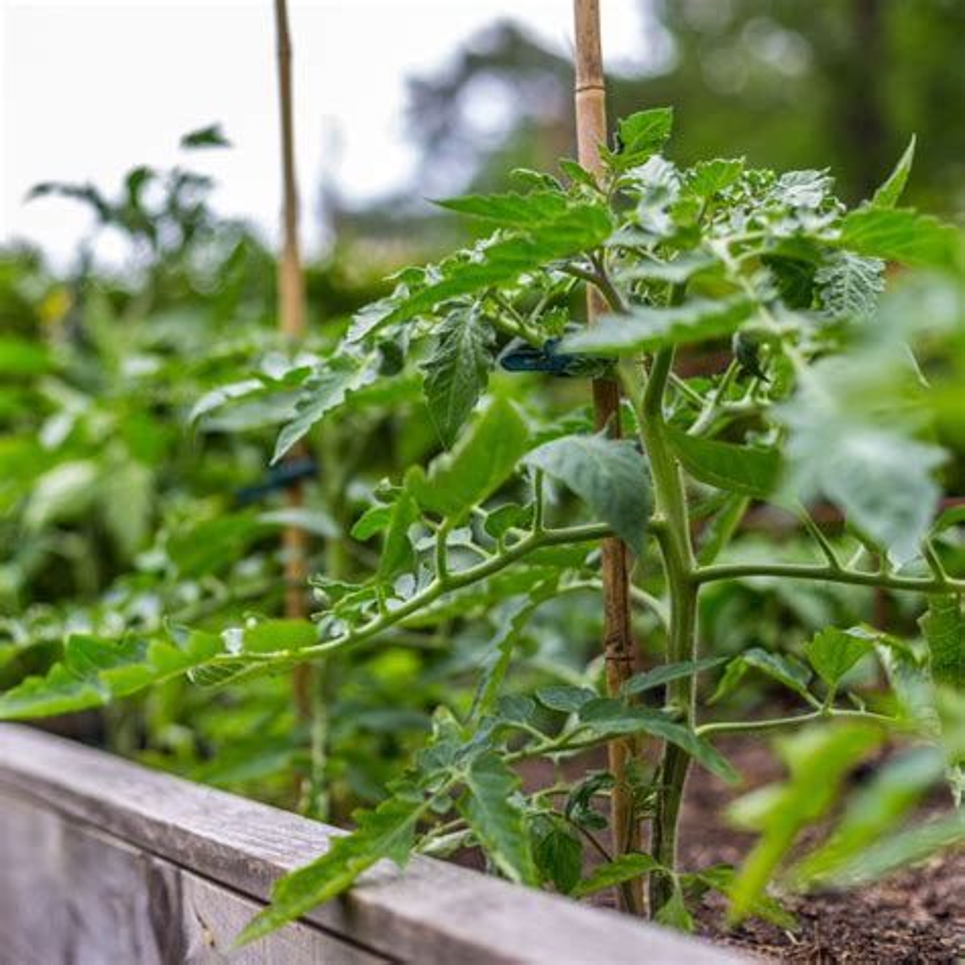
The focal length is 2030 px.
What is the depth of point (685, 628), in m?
0.87
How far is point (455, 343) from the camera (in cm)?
84.5
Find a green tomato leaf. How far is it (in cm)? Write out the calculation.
Location: (505, 257)
Endpoints: (365, 328), (609, 212)
Apparent size = √((609 - 365)² + (328 - 212)²) = 270 px
Physical size ≈ 10.3 cm
Depth = focal length × physical size / apparent size = 2030 × 10.3 / 270 = 77.4 cm
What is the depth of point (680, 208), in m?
0.78
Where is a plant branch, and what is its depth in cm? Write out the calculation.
Location: (440, 589)
Endpoints: (233, 658), (599, 524)
Apparent size = √((599 - 233)² + (658 - 524)²) = 390 px
Physical size ≈ 15.9 cm
Depth = focal length × physical size / apparent size = 2030 × 15.9 / 390 = 82.8 cm
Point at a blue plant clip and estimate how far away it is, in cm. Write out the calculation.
Location: (550, 361)
Endpoints: (501, 355), (609, 367)
Apparent size = √((609 - 501)² + (367 - 355)²) = 109 px
Physical size ≈ 4.7 cm
Depth = focal length × physical size / apparent size = 2030 × 4.7 / 109 = 87.5 cm
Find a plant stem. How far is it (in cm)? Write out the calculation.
Location: (680, 613)
Endpoints: (664, 349), (668, 898)
Apparent size = √((668 - 664)² + (898 - 349)²) = 549 px
Physical size ≈ 23.2 cm
Depth = focal length × physical size / apparent size = 2030 × 23.2 / 549 = 85.8 cm
